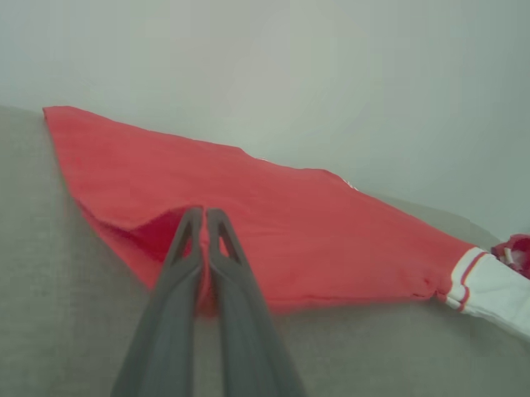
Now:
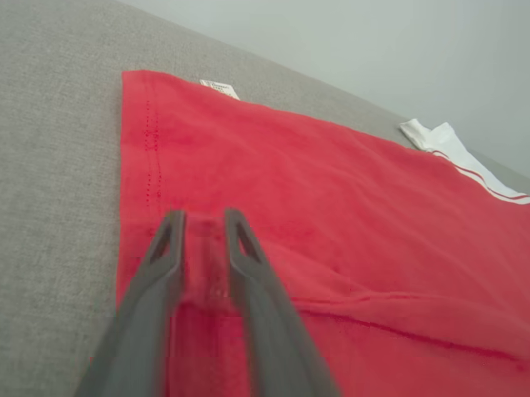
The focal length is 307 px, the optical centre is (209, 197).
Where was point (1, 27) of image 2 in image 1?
out of view
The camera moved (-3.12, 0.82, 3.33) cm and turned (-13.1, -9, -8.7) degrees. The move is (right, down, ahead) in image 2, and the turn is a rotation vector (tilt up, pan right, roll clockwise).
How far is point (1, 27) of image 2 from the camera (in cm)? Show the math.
Match in image 1: out of view, so can't triangulate
Depth ≈ 18.0 cm
